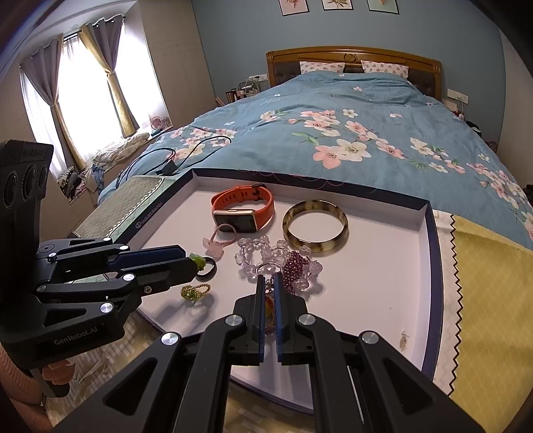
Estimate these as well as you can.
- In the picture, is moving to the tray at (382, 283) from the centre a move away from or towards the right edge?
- towards
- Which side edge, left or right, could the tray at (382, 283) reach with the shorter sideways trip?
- right
